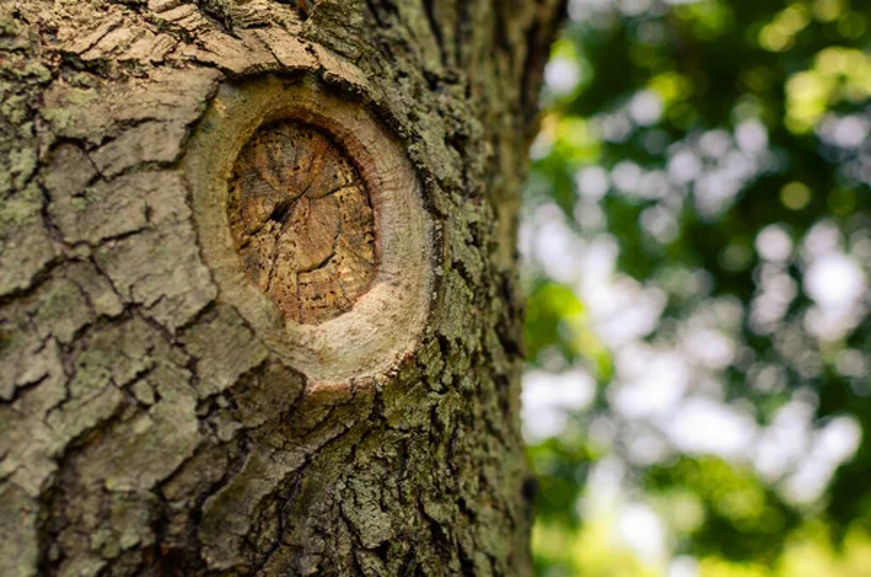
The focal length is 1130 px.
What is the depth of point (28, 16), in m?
0.534
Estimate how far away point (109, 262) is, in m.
0.503
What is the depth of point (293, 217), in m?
0.566
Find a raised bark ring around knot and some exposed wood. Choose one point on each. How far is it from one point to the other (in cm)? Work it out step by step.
Raised bark ring around knot: at (312, 227), depth: about 56.9 cm
Exposed wood: at (302, 221), depth: about 56.7 cm
Difference across the image: about 0.6 cm
Depth difference = 56.9 - 56.7 = 0.2 cm
Straight-line distance = sqrt(difference across the image^2 + depth difference^2) = sqrt(0.6^2 + 0.2^2) = 0.6 cm
